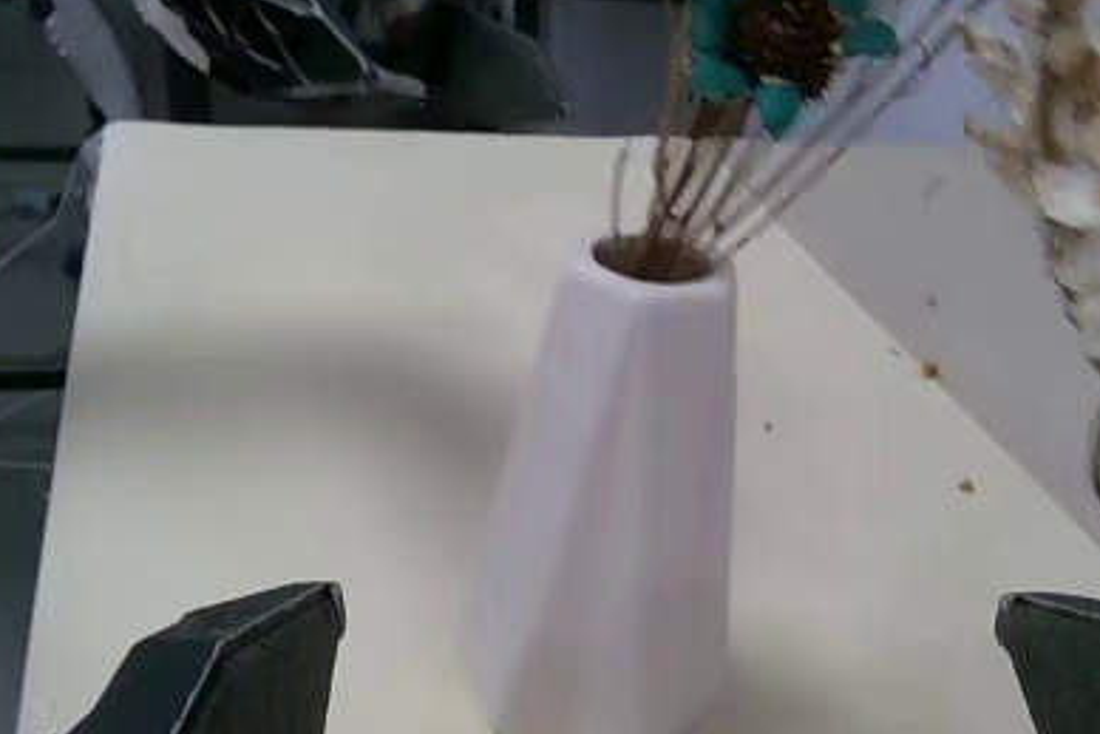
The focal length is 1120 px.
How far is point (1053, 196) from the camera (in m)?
0.121
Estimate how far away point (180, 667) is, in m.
0.074
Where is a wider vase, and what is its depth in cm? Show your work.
Location: (596, 622)
Edge pixels: (498, 505), (730, 513)
Size in the image = sqrt((730 - 498)^2 + (513 - 505)^2) = 232 px
Actual size ≈ 6.3 cm
Depth = focal length * actual size / size in the image = 1120 * 6.3 / 232 = 30.4 cm
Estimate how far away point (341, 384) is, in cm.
49.5
